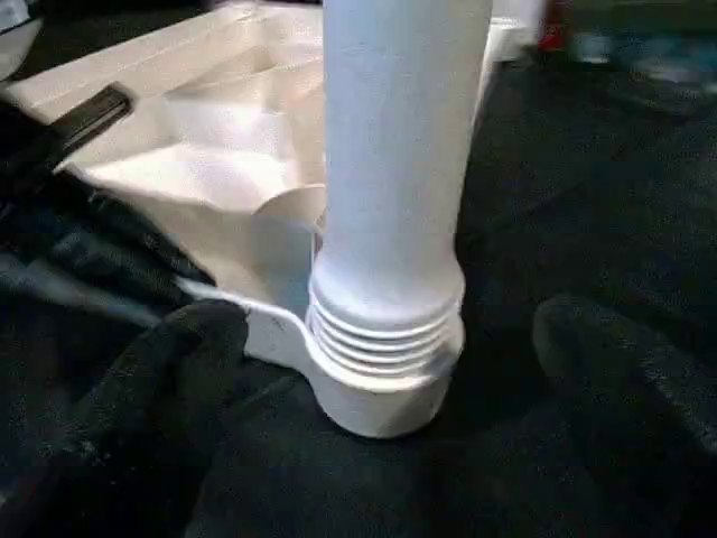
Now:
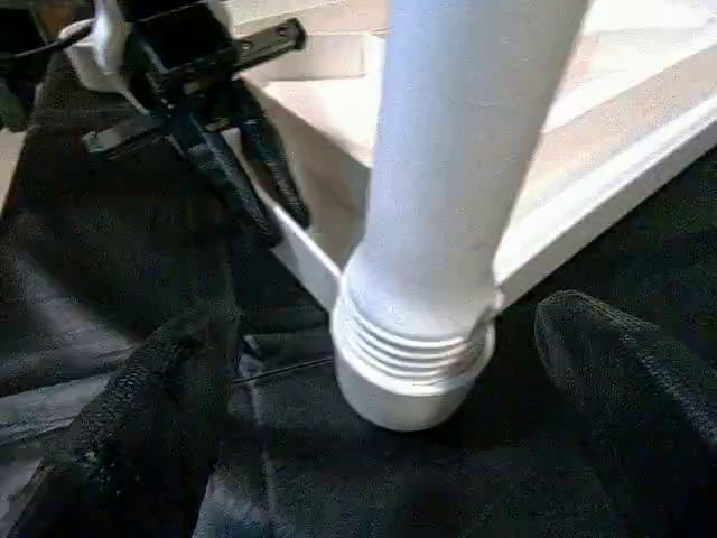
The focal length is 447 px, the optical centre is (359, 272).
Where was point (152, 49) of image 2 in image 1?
out of view
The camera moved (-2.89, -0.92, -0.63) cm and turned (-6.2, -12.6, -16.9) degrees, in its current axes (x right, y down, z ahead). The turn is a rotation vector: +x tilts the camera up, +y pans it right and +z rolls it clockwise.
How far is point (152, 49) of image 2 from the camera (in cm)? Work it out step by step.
In image 1: out of view, so can't triangulate
Depth: about 18.1 cm
